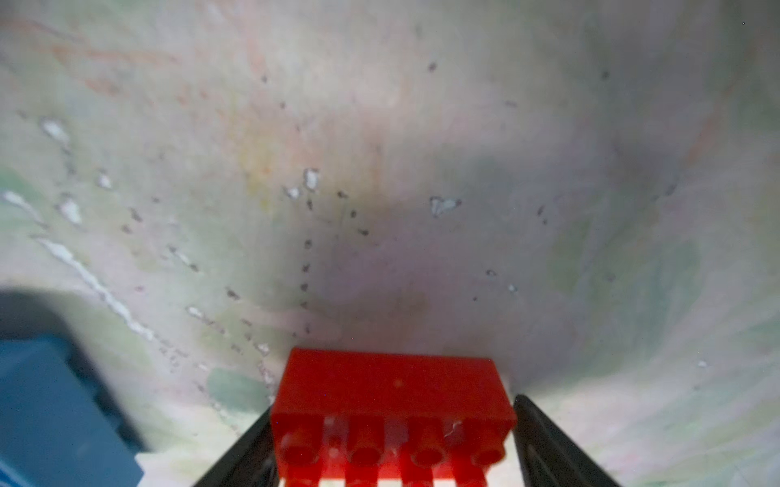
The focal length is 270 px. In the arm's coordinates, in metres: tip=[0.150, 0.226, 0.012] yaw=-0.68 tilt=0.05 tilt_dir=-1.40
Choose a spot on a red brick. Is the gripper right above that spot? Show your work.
Red brick: pixel (393, 380)
Where the gripper would land: (395, 408)
Error right in the image ≈ -0.001 m
Error up in the image ≈ 0.022 m
Image right, in the arm's axes = (cos(yaw), sin(yaw)) = (cos(-0.68), sin(-0.68)) = (0.778, -0.629)
Image up, in the arm's axes = (-sin(yaw), cos(yaw)) = (0.629, 0.778)
Move = error right × image right + error up × image up = -0.001 × (0.778, -0.629) + 0.022 × (0.629, 0.778) = (0.013, 0.018) m
Goal = tip + move = (0.150, 0.226) + (0.013, 0.018) = (0.163, 0.244) m
Length of the move = √(0.013² + 0.018²) = 0.022 m
Lined up (within 0.02 m)? 0.022 ≥ 0.02, so no
